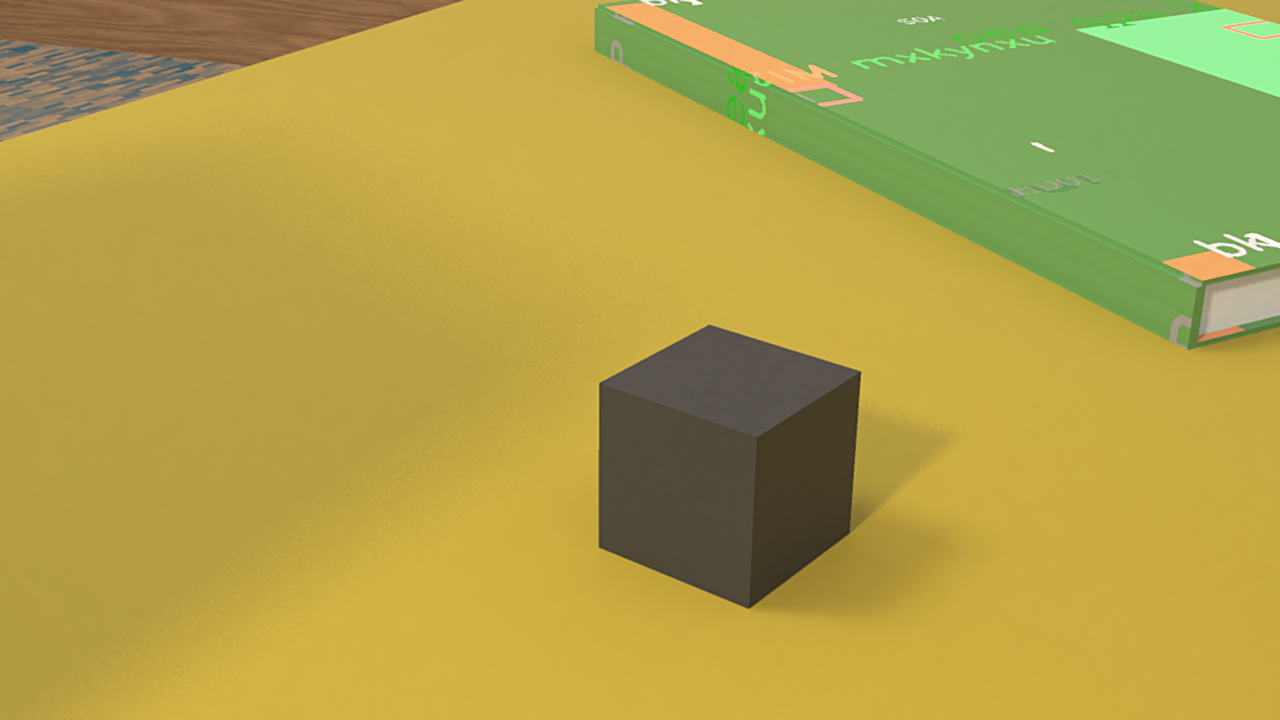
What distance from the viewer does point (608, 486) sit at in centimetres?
22.1

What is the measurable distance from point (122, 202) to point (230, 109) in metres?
0.06

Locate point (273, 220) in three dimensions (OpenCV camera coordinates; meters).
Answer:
(-0.069, -0.026, 0.333)

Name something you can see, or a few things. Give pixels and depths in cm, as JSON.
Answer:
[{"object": "block", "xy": [727, 462], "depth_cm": 20.8}]

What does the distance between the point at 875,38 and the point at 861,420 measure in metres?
0.18

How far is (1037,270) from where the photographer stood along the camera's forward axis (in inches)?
12.34

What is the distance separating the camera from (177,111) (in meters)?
0.40

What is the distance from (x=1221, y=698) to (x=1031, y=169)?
0.493 feet

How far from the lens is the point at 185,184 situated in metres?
0.35

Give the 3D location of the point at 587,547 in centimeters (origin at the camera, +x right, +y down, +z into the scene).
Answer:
(-0.7, 2.4, 22.6)

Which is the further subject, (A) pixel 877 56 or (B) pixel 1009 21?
(B) pixel 1009 21

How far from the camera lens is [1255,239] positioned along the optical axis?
0.30 metres

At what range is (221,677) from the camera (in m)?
0.20

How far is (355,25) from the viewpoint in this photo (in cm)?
307.4

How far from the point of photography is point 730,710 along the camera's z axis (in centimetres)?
19.5

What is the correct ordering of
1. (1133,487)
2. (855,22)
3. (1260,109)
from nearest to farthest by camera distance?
(1133,487) → (1260,109) → (855,22)

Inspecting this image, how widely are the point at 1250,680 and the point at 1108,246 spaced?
110 millimetres

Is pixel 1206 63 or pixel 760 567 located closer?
pixel 760 567
